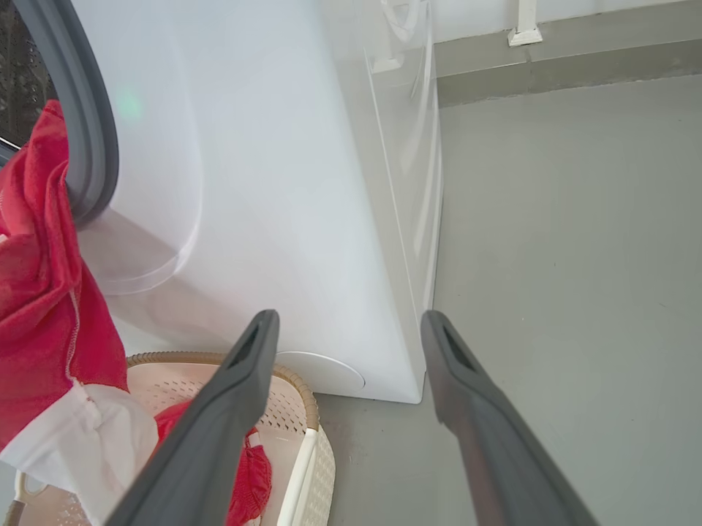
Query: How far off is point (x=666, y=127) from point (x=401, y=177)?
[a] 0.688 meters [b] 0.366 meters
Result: [a] 0.688 meters
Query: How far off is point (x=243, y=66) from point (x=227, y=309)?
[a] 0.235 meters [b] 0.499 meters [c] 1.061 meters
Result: [a] 0.235 meters
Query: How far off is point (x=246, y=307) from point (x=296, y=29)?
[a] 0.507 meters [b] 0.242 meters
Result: [b] 0.242 meters
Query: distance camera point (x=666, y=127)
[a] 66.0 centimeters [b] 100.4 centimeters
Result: [a] 66.0 centimeters
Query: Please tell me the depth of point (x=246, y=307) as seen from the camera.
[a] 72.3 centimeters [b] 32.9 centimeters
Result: [b] 32.9 centimeters
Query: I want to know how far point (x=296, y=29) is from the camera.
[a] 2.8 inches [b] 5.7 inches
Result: [b] 5.7 inches
